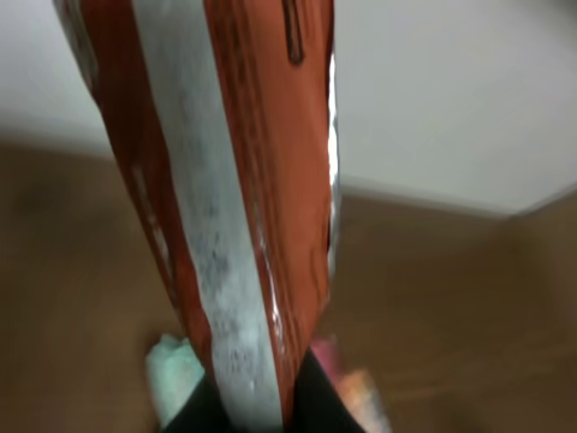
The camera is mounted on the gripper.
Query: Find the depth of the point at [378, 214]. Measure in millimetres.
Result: around 677 mm
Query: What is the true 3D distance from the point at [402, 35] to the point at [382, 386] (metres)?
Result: around 0.42 m
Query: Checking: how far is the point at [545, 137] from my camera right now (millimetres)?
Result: around 665 mm
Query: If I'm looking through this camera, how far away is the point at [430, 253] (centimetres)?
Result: around 71 cm
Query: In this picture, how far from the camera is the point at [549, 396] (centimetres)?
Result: around 70 cm
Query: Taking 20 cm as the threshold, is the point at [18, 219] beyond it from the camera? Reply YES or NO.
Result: YES
